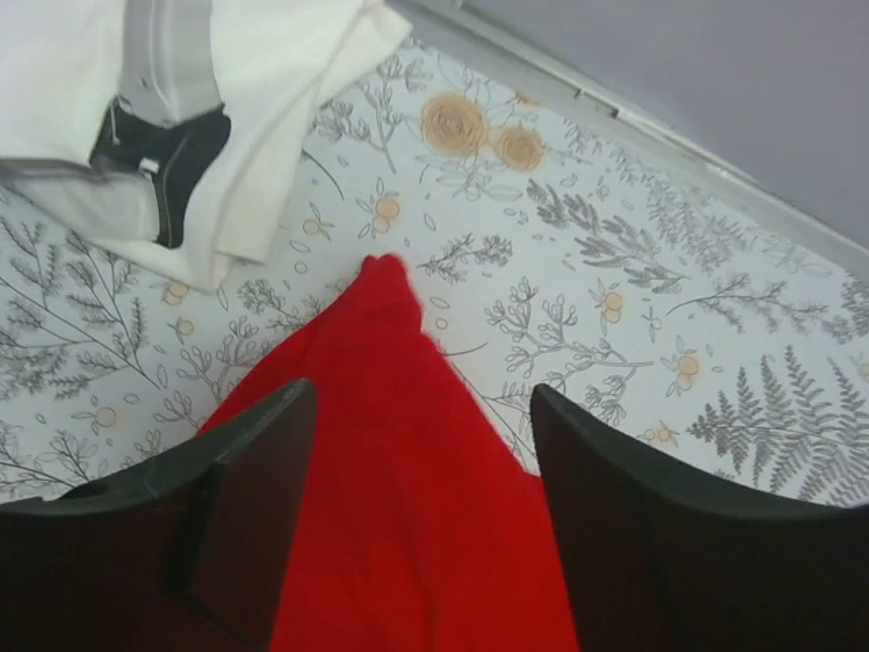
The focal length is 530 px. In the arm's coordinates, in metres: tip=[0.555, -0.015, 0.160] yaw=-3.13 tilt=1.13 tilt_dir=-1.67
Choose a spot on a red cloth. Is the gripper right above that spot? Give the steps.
Red cloth: at (424, 546)
Where the gripper would land: (371, 421)
Error right in the picture ≈ 0.028 m
Error up in the picture ≈ -0.058 m
Picture right, in the arm's axes = (cos(yaw), sin(yaw)) = (cos(-3.13), sin(-3.13)) = (-1.000, -0.012)
Picture up, in the arm's axes = (-sin(yaw), cos(yaw)) = (0.012, -1.000)
Move = error right · picture right + error up · picture up = 0.028 · (-1.000, -0.012) + (-0.058) · (0.012, -1.000) = (-0.029, 0.058) m
Goal = tip + move = (0.555, -0.015) + (-0.029, 0.058) = (0.526, 0.043) m
Length of the move = √((-0.029)² + 0.058²) = 0.065 m
Lined up (within 0.02 m)? 0.065 ≥ 0.02, so no
